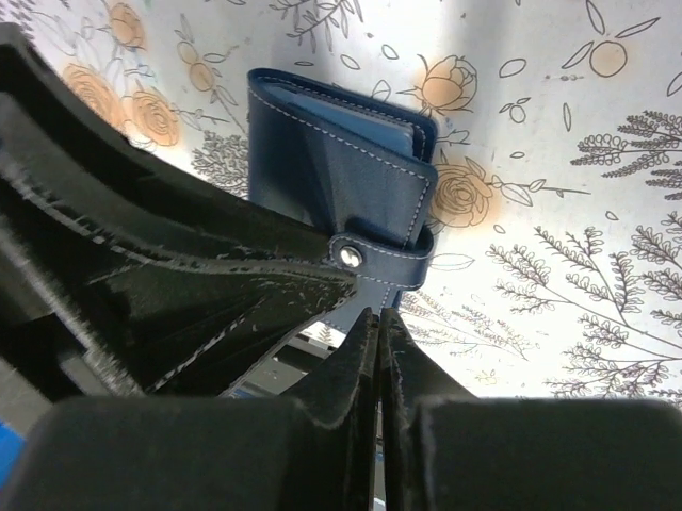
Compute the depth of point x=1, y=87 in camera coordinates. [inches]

roughly 4.6 inches

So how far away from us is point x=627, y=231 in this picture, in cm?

roughly 14.1 centimeters

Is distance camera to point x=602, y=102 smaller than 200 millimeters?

yes

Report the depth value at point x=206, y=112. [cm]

roughly 20.5 centimeters

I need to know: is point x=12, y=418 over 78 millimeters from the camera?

yes

